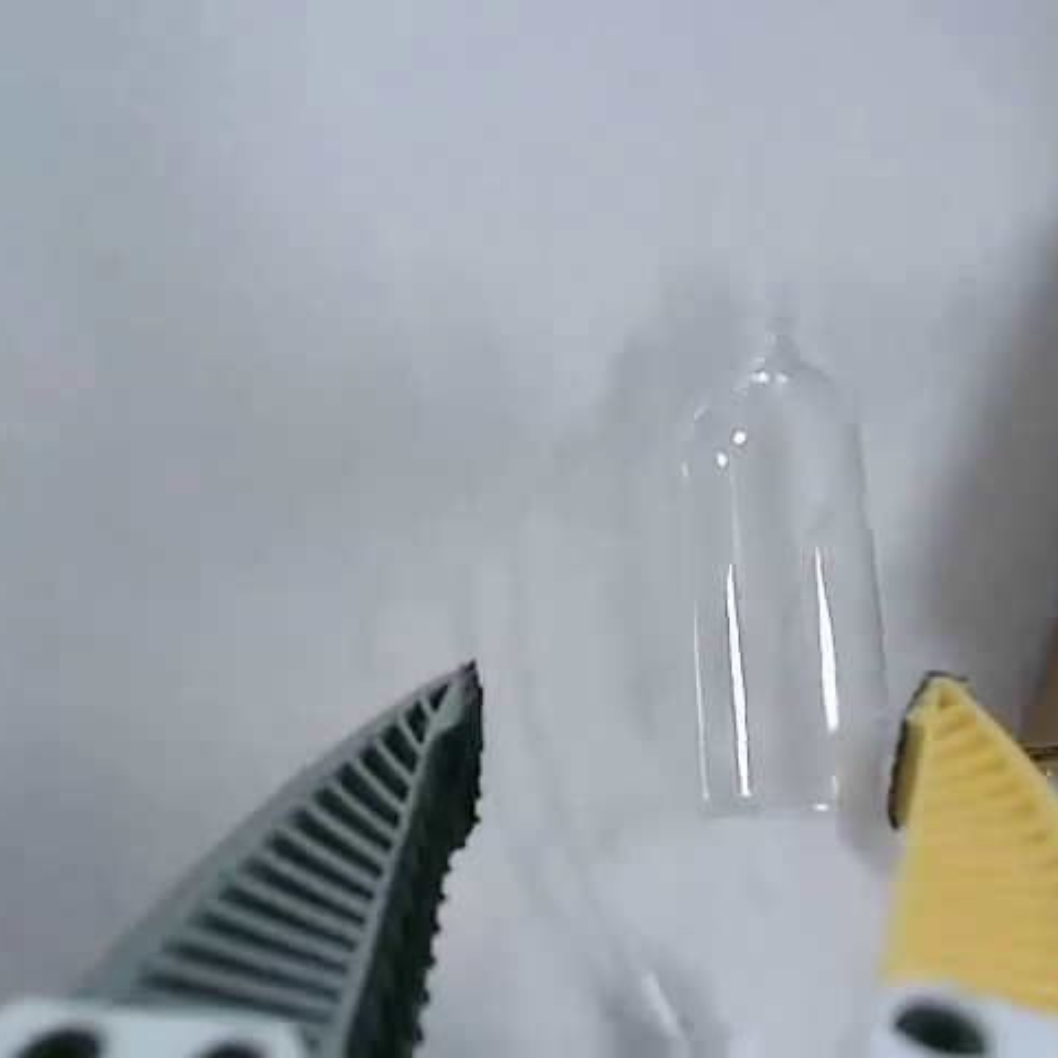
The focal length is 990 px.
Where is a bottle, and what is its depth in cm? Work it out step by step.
Position in the image: (781, 563)
Opposite edges: (764, 327), (799, 809)
Apparent size = √((799 - 764)² + (809 - 327)²) = 483 px
Actual size ≈ 11.3 cm
Depth = focal length × actual size / apparent size = 990 × 11.3 / 483 = 23.2 cm
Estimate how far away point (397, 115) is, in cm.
25.7
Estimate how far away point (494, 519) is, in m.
0.232
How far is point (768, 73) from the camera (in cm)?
26.0
